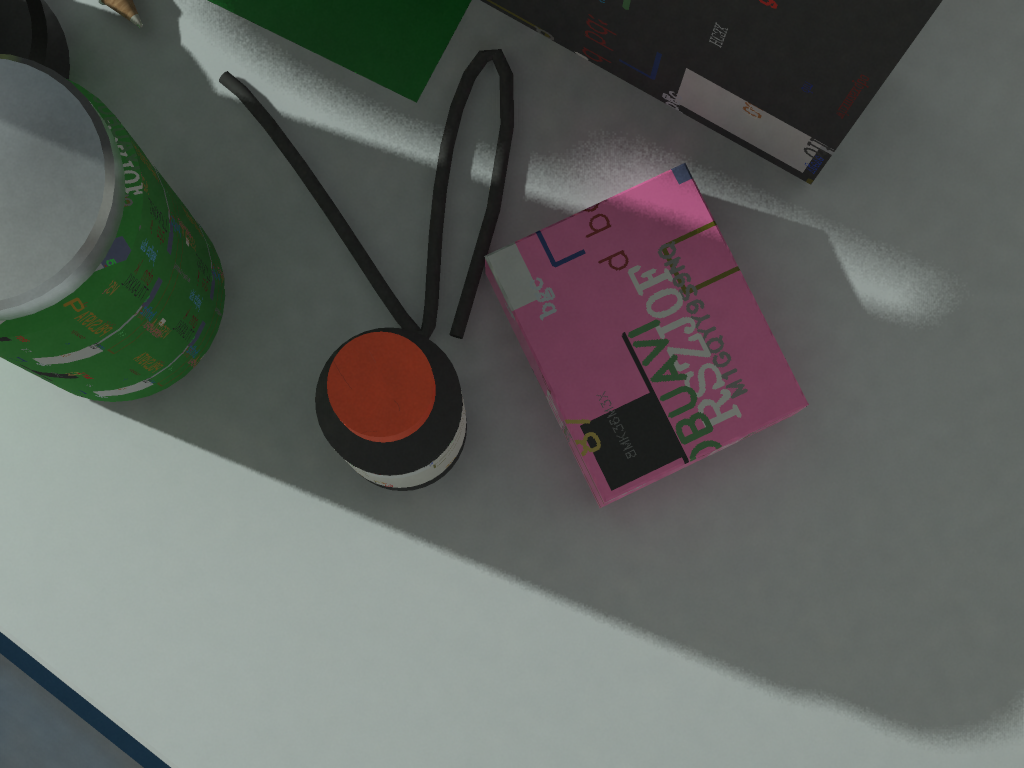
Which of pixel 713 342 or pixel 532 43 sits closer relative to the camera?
pixel 713 342

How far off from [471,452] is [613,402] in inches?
2.23

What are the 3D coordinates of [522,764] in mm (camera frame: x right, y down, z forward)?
(4, 127, 513)

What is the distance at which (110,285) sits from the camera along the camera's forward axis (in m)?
0.41

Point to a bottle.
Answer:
(392,408)

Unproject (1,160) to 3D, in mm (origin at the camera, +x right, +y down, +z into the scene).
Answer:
(-130, -57, 390)

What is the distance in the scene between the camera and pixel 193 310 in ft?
1.60

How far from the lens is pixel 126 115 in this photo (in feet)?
1.79

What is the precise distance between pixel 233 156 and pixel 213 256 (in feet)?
0.15

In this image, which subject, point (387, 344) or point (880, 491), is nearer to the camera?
point (387, 344)

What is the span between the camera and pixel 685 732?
0.52 m

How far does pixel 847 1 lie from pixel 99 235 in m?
0.20

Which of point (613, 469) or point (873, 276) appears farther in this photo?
point (873, 276)

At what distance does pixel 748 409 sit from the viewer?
1.651 ft

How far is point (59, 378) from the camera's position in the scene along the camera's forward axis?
475 mm

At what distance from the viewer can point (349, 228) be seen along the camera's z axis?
1.760 ft

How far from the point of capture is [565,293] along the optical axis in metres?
0.51

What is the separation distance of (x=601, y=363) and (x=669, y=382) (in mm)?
23
